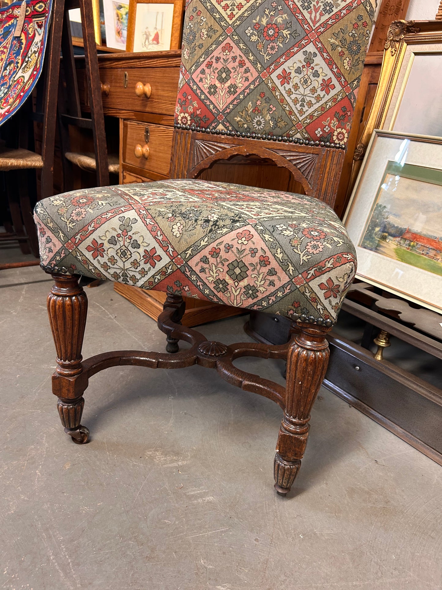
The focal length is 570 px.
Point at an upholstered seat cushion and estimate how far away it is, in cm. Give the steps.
Pixel: (204, 243)
Opposite edges: (35, 218), (355, 265)
Apparent span = sqrt((355 - 35)^2 + (265 - 218)^2) = 323 px
Actual span: about 53.3 cm
Distance = focal length * actual span / apparent span = 570 * 53.3 / 323 = 94.1 cm
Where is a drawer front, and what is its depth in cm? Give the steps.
Pixel: (128, 88)
Opposite edges: (103, 86), (177, 91)
Apparent span = sqrt((177 - 103)^2 + (91 - 86)^2) = 74 px
Actual span: about 20.5 cm
Distance = focal length * actual span / apparent span = 570 * 20.5 / 74 = 157.9 cm
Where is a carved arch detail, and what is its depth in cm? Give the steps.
Pixel: (264, 154)
Opposite edges: (193, 152), (316, 167)
Apparent span = sqrt((316 - 193)^2 + (167 - 152)^2) = 124 px
Actual span: about 26.6 cm
Distance = focal length * actual span / apparent span = 570 * 26.6 / 124 = 122.3 cm
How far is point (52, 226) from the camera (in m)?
0.960
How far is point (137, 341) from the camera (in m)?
1.528
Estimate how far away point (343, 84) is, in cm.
116.2
